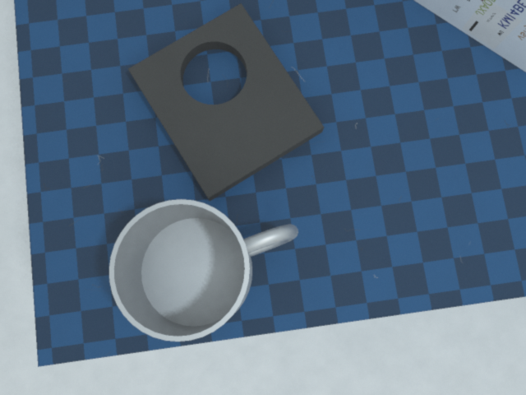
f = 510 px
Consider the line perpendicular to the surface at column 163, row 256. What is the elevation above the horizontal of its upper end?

90 deg

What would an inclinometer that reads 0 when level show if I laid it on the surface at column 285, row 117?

0 deg

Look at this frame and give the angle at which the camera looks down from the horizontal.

81 deg

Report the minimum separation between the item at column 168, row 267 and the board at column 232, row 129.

11 millimetres

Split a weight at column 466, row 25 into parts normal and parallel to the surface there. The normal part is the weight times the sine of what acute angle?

0 deg

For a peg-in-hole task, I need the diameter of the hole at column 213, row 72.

52 millimetres

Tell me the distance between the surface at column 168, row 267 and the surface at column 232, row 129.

115 millimetres

